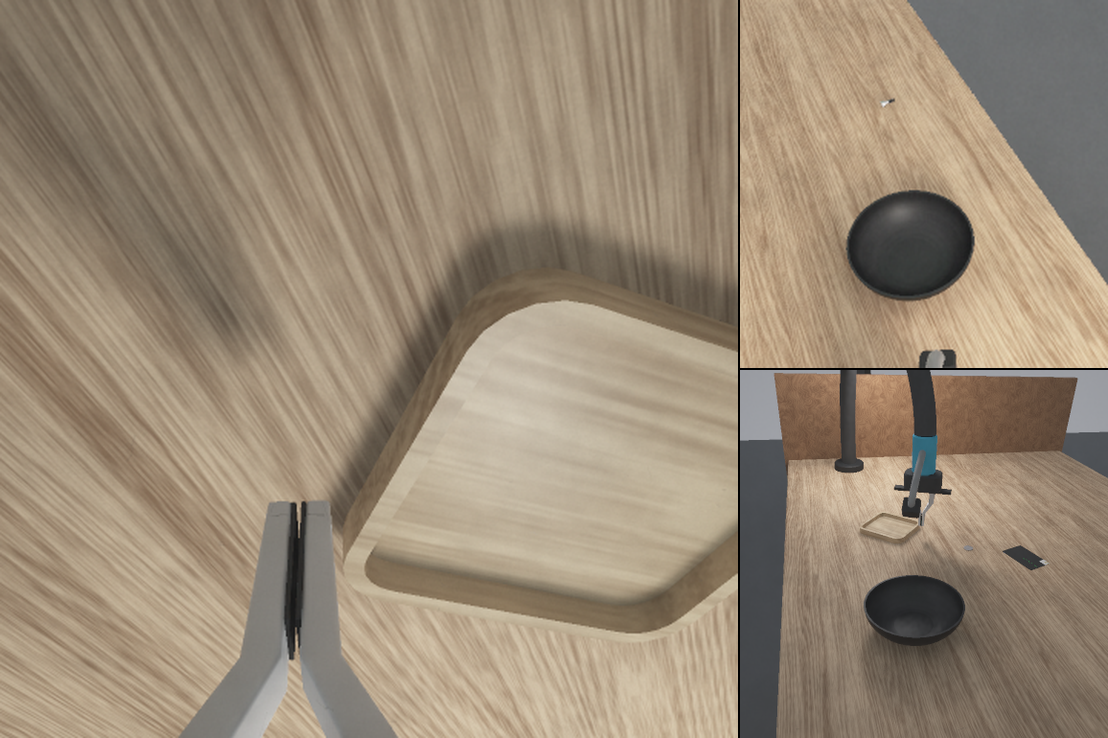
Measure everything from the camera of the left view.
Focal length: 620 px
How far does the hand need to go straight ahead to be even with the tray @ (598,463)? The tray @ (598,463) is 2.9 cm ahead.
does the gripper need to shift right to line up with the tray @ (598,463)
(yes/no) yes
